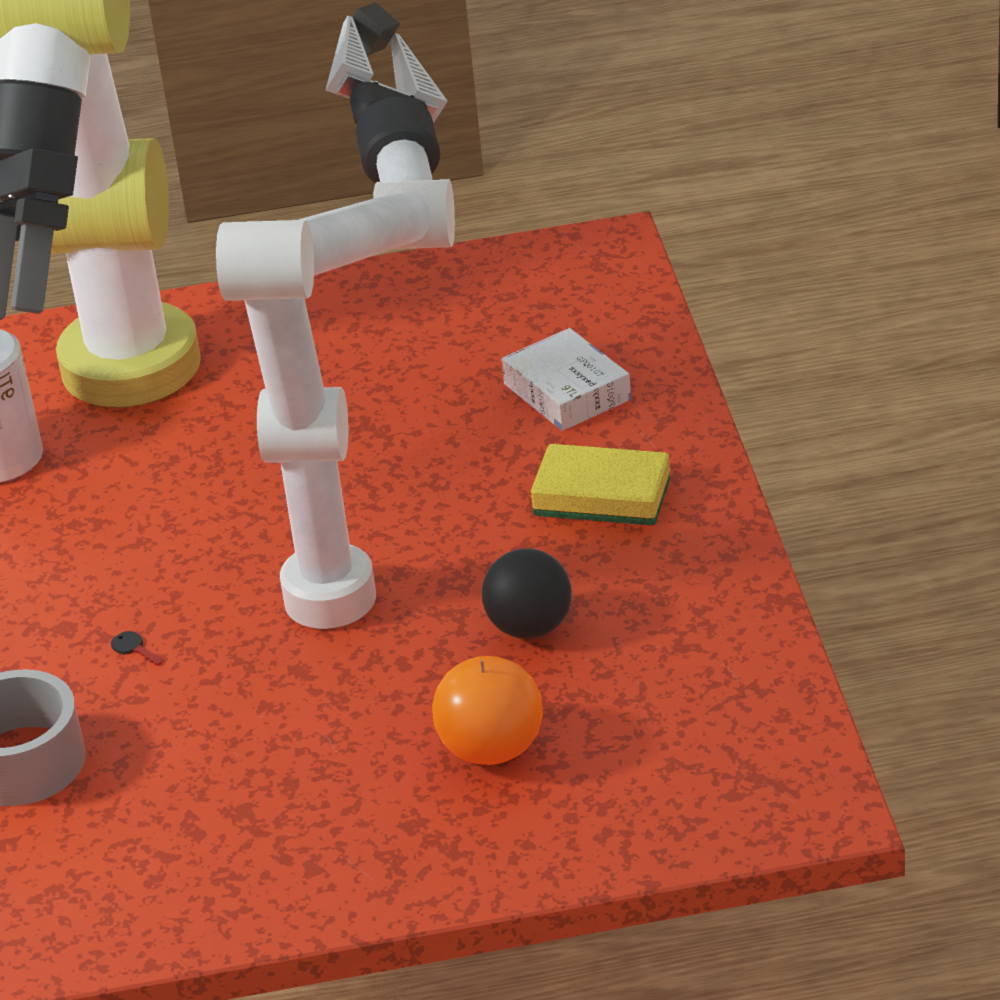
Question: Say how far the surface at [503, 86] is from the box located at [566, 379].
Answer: Approximately 1.75m

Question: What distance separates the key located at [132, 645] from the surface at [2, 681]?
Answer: Approximately 0.12m

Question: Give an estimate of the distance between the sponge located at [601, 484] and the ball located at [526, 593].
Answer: Approximately 0.17m

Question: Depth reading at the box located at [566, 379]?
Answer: Approximately 2.42m

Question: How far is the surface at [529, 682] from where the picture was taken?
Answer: Approximately 2.08m

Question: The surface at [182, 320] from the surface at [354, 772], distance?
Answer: Approximately 0.57m

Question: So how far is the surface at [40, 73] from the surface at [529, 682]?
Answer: Approximately 0.55m

